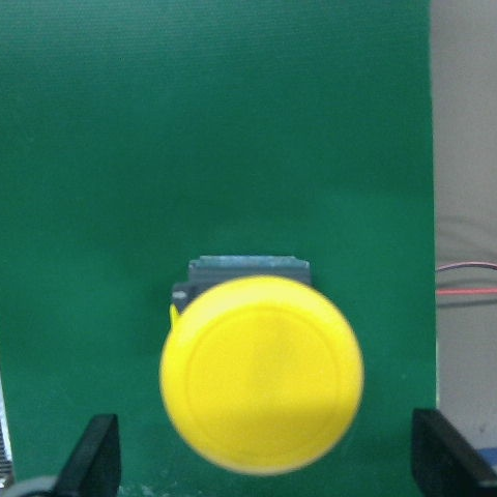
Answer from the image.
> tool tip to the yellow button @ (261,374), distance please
0.033 m
